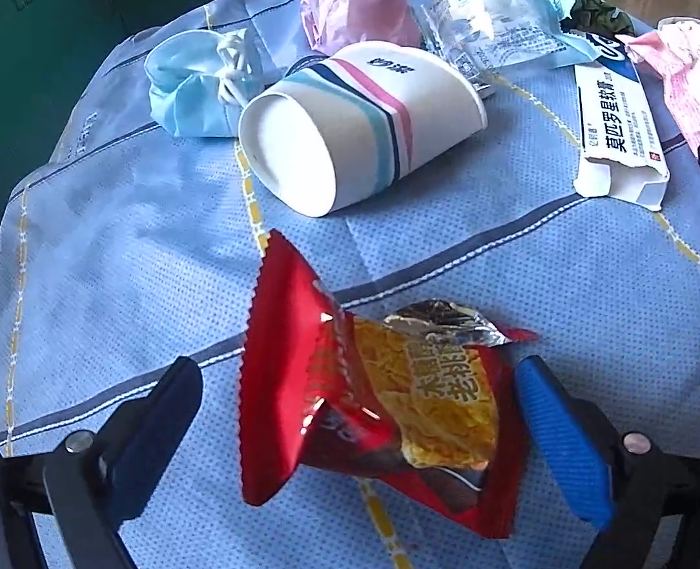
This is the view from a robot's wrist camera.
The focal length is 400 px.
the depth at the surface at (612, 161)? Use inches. Approx. 5.0 inches.
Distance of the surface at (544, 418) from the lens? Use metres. Approx. 0.088 metres.
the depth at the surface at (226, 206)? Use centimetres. Approx. 17.4 centimetres.
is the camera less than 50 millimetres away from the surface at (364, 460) No.
